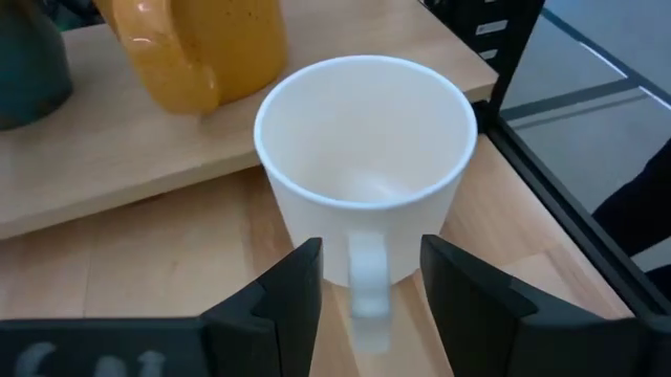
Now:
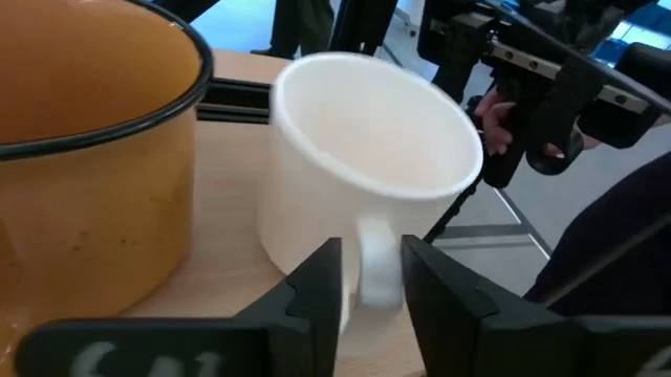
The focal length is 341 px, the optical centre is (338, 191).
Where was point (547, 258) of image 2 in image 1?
[669, 106]
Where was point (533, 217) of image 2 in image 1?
[641, 68]
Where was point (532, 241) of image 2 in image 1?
[644, 93]
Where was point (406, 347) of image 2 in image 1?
[458, 81]
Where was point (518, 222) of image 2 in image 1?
[623, 77]
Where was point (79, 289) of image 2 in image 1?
[235, 54]
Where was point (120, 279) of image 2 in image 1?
[254, 51]
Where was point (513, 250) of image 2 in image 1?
[620, 108]
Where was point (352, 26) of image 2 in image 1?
out of view
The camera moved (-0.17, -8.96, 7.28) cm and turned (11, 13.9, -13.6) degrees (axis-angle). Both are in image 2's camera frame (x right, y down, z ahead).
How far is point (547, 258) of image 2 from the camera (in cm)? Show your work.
In image 1: (669, 106)
Lens distortion: small
Corrected for the turn = (669, 106) rotated by (-11, -13.9, 13.6) degrees = (537, 238)
Shift in y = 238 - 258 = -20 px
Pixels from centre = 238 - 191 = 47 px
Depth = (focal length * move down - pixels from centre * move ahead) / shift = (341 * (-8.96) - 47 * 7.28) / (-20) = (-3055.36 - 342.16) / (-20) = -3397.52 / (-20) = 169.9 cm
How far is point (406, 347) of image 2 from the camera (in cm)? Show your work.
In image 1: (458, 81)
Lens distortion: small
Corrected for the turn = (458, 81) rotated by (-11, -13.9, 13.6) degrees = (382, 173)
Shift in y = 173 - 347 = -174 px
Pixels from centre = 173 - 191 = -18 px
Depth = (focal length * move down - pixels from centre * move ahead) / shift = (341 * (-8.96) - (-18) * 7.28) / (-174) = (-3055.36 - (-131.04)) / (-174) = -2924.32 / (-174) = 16.8 cm
